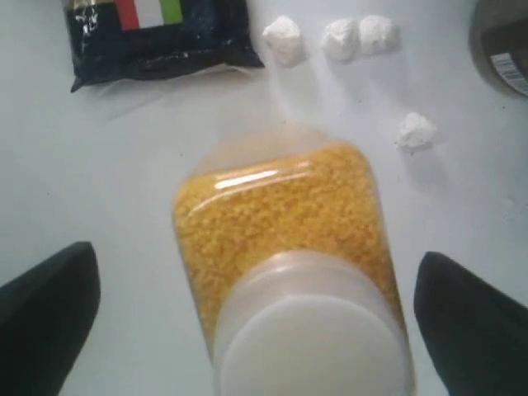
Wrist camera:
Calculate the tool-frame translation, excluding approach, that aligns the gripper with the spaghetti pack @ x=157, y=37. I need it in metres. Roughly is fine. left by 0.05 m, up by 0.07 m
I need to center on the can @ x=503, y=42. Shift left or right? right
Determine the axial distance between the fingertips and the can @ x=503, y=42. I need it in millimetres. approximately 102 mm
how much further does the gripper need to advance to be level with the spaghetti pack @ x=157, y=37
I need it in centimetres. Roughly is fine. approximately 12 cm
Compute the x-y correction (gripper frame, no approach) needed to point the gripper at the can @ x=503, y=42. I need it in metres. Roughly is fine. right by 0.12 m, up by 0.06 m
